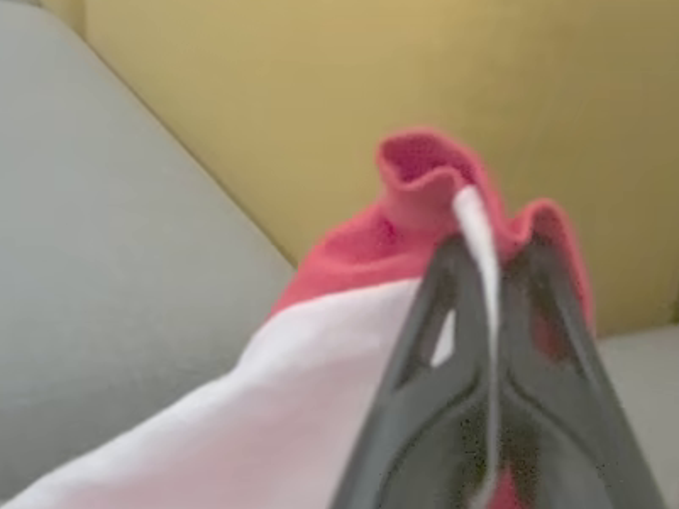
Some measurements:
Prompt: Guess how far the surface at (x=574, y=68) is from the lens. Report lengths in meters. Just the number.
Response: 0.568

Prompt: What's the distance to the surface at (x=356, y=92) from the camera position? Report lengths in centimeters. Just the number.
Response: 66.8

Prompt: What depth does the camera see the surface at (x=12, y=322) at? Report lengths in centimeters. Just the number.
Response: 59.3

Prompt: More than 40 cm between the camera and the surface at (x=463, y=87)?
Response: yes

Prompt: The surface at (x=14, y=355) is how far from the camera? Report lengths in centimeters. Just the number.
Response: 57.1

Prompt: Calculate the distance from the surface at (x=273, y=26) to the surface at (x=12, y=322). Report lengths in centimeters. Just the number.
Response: 35.7

